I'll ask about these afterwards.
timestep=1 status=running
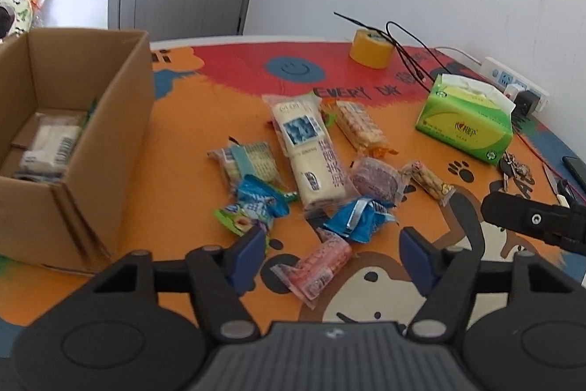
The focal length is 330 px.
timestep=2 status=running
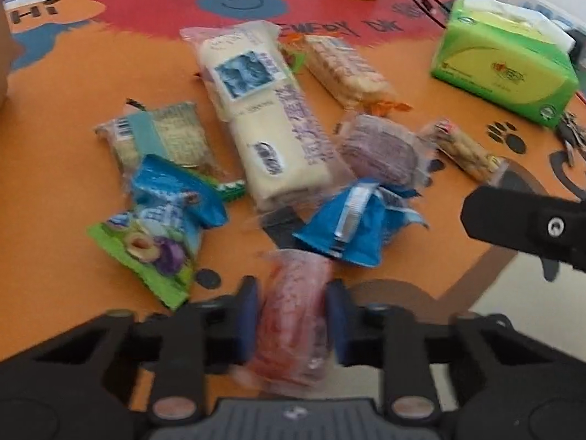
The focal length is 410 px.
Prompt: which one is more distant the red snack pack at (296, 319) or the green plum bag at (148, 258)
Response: the green plum bag

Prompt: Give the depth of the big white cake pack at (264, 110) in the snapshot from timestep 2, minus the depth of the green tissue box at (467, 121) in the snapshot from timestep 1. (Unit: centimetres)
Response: -21.3 cm

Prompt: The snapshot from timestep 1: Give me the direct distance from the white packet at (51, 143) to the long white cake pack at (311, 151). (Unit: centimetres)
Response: around 24.2 cm

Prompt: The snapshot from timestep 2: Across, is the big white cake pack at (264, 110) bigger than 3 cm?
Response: yes

